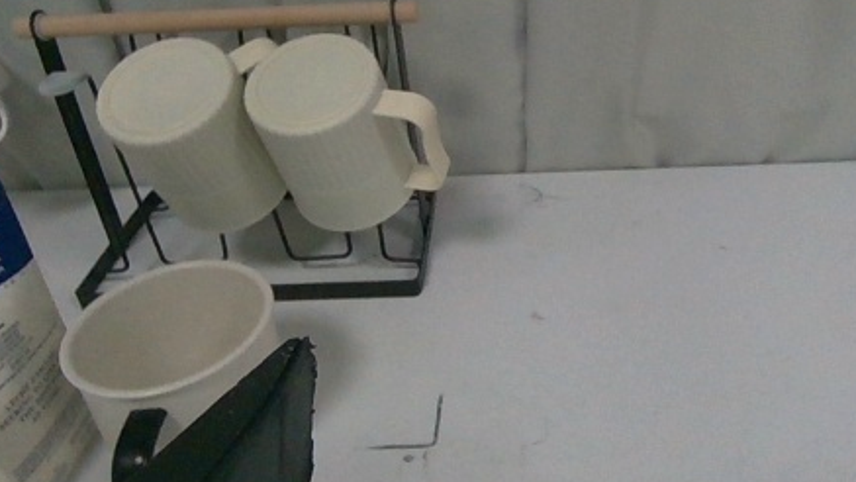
**What gripper opening do I need for the cup near (322, 104)?**
About 84 millimeters.

**How far away does the cup near (322, 104) sit from the point where this was shot?**
Its depth is about 415 millimeters.

**Need to know how long the cup near (322, 104) is before moving on.**
Maybe 118 millimeters.

